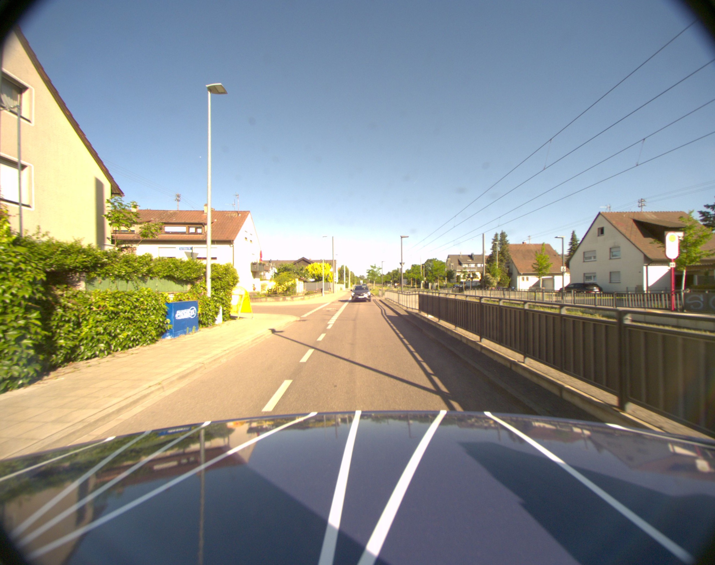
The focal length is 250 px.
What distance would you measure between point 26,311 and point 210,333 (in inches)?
197

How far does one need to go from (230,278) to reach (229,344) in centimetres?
426

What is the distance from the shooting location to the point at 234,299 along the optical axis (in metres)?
10.7

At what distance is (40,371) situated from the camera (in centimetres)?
411

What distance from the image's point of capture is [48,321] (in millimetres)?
4292

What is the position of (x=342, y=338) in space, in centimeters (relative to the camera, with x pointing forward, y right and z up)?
(788, -51, -166)

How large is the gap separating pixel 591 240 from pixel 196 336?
41193 mm

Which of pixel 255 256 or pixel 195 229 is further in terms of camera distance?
pixel 255 256

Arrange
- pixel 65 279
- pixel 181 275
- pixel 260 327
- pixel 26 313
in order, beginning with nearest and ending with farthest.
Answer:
pixel 26 313 → pixel 65 279 → pixel 181 275 → pixel 260 327

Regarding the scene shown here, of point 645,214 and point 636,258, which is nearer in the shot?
point 636,258

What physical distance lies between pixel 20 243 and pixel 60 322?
141 centimetres

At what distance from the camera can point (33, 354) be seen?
382cm

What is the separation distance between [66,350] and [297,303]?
63.5ft

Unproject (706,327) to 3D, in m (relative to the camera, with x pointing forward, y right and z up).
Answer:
(8.05, 11.12, -1.36)

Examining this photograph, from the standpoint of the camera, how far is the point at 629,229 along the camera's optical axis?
2721 cm

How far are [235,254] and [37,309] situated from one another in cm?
2593

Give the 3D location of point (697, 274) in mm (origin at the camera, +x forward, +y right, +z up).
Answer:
(24790, 33411, 1104)

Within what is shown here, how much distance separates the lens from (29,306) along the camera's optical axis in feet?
12.2

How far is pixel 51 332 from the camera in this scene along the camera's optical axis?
4.27 meters

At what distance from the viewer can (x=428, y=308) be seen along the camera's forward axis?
30.7 feet

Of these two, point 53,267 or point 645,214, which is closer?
point 53,267

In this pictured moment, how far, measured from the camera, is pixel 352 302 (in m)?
24.6

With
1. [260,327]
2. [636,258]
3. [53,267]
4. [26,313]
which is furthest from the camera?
[636,258]
